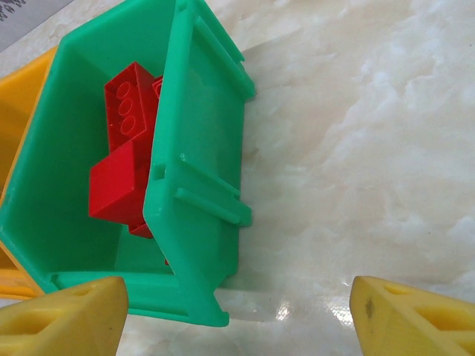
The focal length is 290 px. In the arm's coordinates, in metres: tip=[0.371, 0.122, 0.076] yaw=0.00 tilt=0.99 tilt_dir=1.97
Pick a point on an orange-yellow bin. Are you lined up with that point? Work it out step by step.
Orange-yellow bin: at (20, 88)
Where the gripper would land if it went straight down: (305, 299)
Gap right in the image ≈ -0.205 m
Gap up in the image ≈ 0.169 m
Image right, in the arm's axes = (cos(yaw), sin(yaw)) = (cos(0.00), sin(0.00)) = (1.000, 0.000)
Image up, in the arm's axes = (-sin(yaw), cos(yaw)) = (0.000, 1.000)
Move = gap right × image right + gap up × image up = -0.205 × (1.000, 0.000) + 0.169 × (0.000, 1.000) = (-0.205, 0.169) m
Target = tip + move = (0.371, 0.122) + (-0.205, 0.169) = (0.166, 0.291) m
Distance to move = √((-0.205)² + 0.169²) = 0.266 m
Lined up (within 0.02 m)? 0.266 ≥ 0.02, so no
